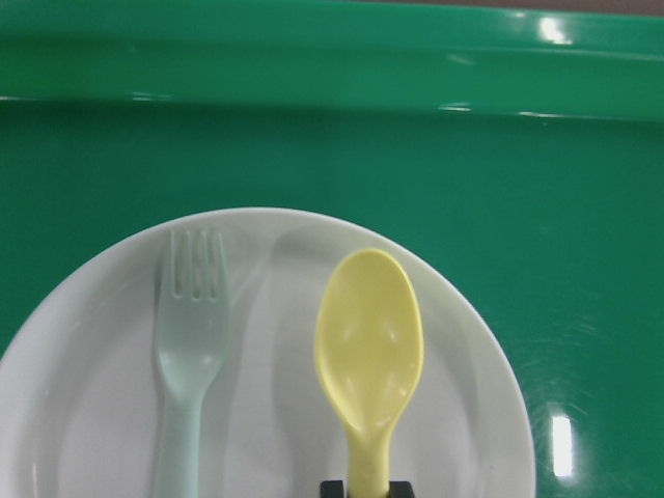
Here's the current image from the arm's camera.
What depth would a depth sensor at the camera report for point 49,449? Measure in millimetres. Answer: 169
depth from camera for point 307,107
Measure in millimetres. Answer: 179
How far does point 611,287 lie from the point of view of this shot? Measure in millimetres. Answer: 186
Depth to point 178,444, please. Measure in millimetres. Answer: 170
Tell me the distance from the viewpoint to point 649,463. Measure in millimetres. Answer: 186
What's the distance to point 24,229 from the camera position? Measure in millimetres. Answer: 177
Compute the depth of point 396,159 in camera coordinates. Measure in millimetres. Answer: 182
